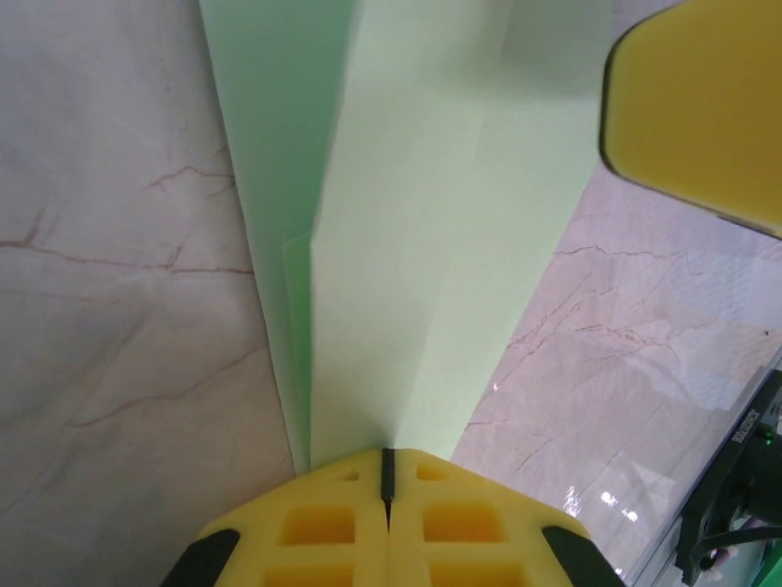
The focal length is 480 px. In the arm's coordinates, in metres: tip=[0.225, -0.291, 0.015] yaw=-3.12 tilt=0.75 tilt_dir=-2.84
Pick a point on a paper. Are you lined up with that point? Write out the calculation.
Paper: at (462, 159)
Where the gripper would land if lowered vertically: (378, 470)
Gap right in the picture ≈ 0.021 m
Gap up in the picture ≈ 0.060 m
Picture right, in the arm's axes = (cos(yaw), sin(yaw)) = (cos(-3.12), sin(-3.12)) = (-1.000, -0.022)
Picture up, in the arm's axes = (-sin(yaw), cos(yaw)) = (0.022, -1.000)
Move = gap right * picture right + gap up * picture up = 0.021 * (-1.000, -0.022) + 0.060 * (0.022, -1.000) = (-0.020, -0.060) m
Goal = tip + move = (0.225, -0.291) + (-0.020, -0.060) = (0.205, -0.351) m
Length of the move = sqrt((-0.020)^2 + (-0.060)^2) = 0.063 m
Lined up (within 0.02 m)? 0.063 >= 0.02, so no
